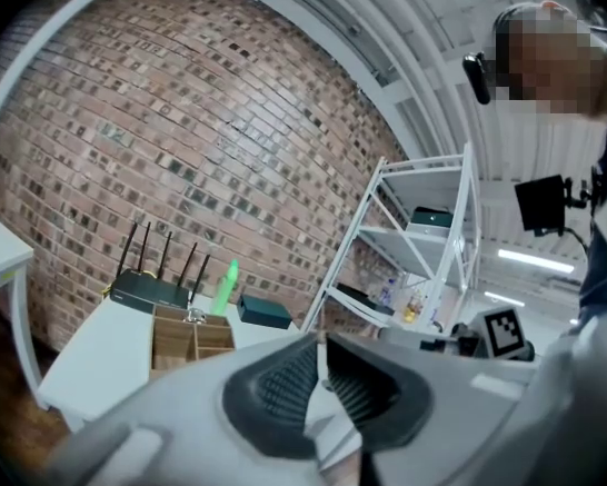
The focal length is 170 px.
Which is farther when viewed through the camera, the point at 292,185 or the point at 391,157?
the point at 391,157

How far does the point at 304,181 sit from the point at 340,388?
865 millimetres

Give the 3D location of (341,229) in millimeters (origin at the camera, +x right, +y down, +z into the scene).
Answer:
(238, -84, 1021)

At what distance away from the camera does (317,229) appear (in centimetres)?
93.2

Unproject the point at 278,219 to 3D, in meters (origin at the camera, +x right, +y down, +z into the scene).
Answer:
(-0.122, -0.115, 0.812)

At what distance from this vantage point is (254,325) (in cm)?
65.9

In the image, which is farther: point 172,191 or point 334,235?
point 334,235

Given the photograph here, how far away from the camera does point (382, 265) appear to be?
1.31 meters

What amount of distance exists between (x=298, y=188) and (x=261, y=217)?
24.0 cm

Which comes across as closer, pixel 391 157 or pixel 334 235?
pixel 334 235

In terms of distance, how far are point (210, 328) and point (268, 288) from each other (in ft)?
1.63

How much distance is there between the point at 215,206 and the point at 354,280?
39.10 inches

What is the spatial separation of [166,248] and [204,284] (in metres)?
0.23

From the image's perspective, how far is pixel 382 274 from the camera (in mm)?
1337

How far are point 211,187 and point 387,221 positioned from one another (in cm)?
121.6

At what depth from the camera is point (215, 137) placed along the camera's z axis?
60.5 centimetres

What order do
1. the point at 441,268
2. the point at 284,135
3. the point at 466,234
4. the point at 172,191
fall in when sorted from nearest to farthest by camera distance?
the point at 441,268 → the point at 172,191 → the point at 284,135 → the point at 466,234

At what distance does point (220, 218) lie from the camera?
0.68 m

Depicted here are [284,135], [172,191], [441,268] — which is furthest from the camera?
[284,135]

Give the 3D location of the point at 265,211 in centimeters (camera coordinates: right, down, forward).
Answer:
(-18.0, -14.7, 77.4)

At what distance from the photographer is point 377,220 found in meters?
1.18

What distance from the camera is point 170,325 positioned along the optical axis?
0.29m

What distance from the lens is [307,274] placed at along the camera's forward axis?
0.95m
